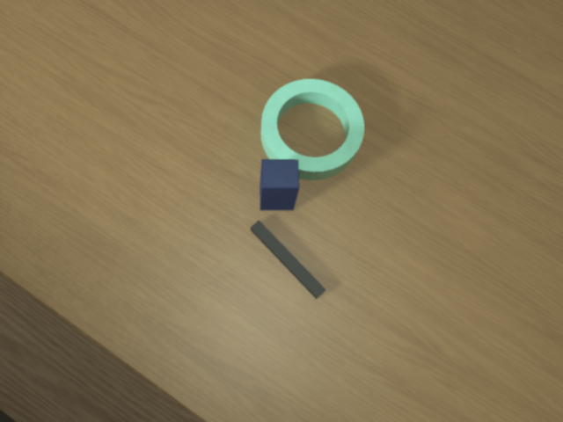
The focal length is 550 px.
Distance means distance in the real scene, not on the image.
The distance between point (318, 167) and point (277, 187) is 7.2 centimeters.
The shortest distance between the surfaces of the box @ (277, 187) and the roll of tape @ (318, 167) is 0.9 centimeters.
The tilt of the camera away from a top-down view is 19 deg.
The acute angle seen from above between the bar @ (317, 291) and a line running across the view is 47 deg.
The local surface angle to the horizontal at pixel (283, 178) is 0 deg.
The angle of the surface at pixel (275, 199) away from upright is 0 deg.
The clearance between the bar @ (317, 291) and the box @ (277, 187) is 1.3 centimeters.
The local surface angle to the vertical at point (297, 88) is 89 deg.
